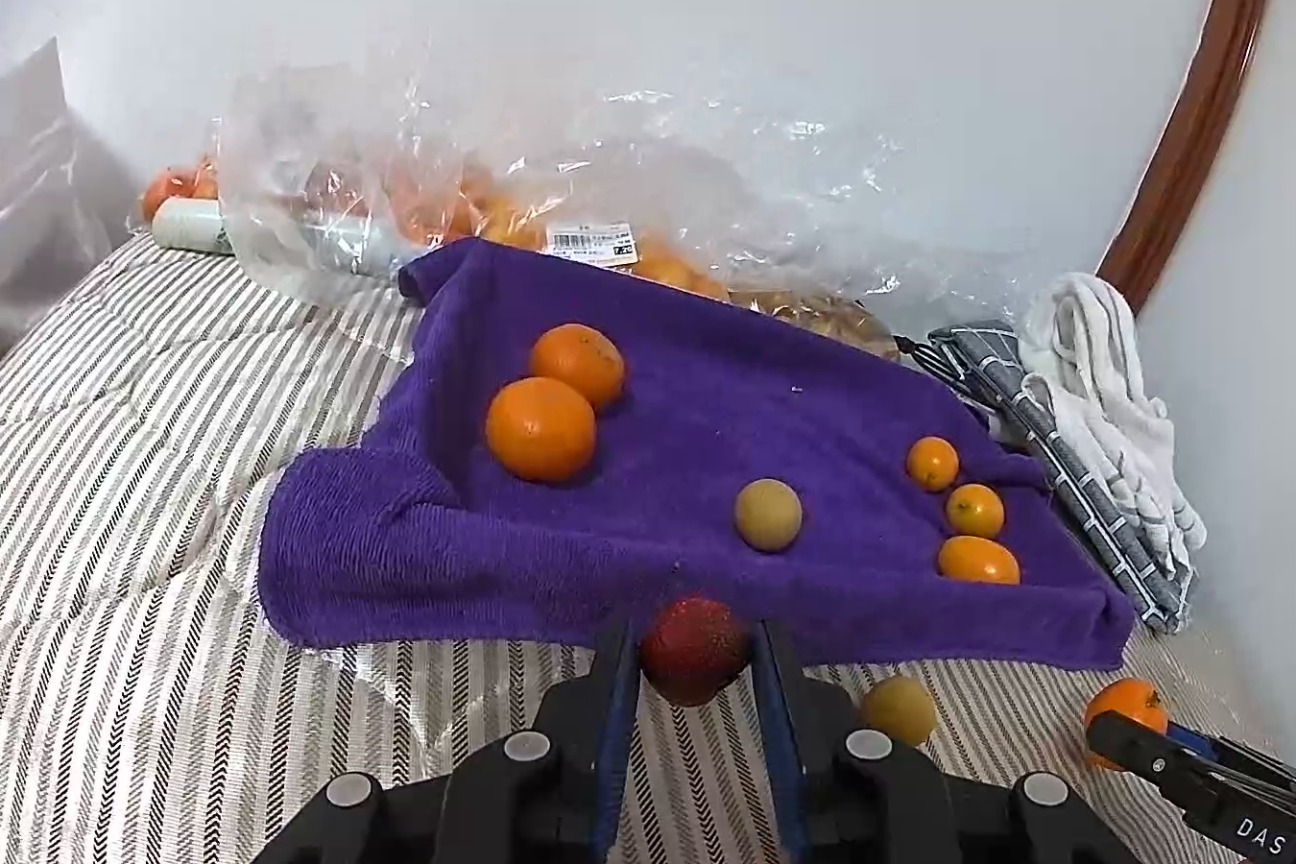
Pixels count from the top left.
Relative to the greenish-brown fruit at 768,515, does the red fruit at 694,651 belong to the background or the foreground of the shot?
Answer:
the foreground
In a re-render with exponential distance fog, which would show stronger contrast, the greenish-brown fruit at 768,515 or the red fruit at 694,651?
Answer:
the red fruit
Suppose a haze effect is added that grows stronger toward the top of the picture; which of the red fruit at 694,651 or the greenish-brown fruit at 768,515 looks hazier?
Answer:
the greenish-brown fruit
